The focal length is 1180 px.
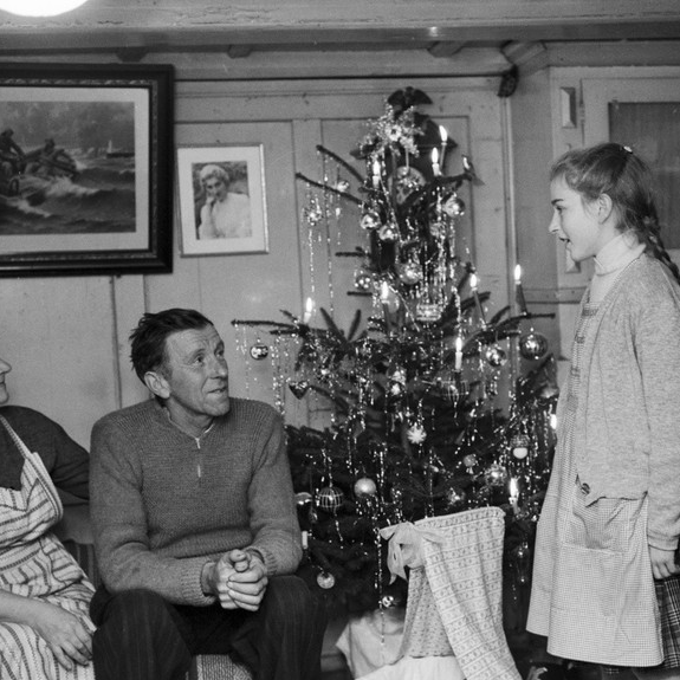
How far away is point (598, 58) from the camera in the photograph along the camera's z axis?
3.79 metres

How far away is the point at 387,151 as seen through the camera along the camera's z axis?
3.72m

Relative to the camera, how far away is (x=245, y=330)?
12.8 ft

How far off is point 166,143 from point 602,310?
1777mm

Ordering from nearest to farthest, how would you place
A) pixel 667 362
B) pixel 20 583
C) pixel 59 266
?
pixel 667 362, pixel 20 583, pixel 59 266

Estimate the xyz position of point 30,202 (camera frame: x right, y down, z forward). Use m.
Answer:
(-0.94, -0.42, 3.63)

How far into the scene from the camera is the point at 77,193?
12.0 feet

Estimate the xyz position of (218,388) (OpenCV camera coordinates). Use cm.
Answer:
(-30, 12, 295)

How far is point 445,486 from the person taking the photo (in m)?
3.27

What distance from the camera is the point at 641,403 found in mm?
2324

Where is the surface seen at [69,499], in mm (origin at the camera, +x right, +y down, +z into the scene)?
(-839, 496, 3680)

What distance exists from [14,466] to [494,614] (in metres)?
1.29

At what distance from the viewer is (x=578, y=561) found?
240 cm

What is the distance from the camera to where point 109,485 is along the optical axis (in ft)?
9.46

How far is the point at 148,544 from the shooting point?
9.57 ft

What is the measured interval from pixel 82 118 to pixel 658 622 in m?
2.28

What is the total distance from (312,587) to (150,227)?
1264 millimetres

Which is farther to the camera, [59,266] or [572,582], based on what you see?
[59,266]

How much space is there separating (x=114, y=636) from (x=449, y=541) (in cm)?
86

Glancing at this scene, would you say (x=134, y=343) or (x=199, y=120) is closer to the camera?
(x=134, y=343)

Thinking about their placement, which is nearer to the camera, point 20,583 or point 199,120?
point 20,583

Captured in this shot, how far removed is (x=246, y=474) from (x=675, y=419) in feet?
3.82

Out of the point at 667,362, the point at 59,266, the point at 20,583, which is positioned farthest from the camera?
the point at 59,266
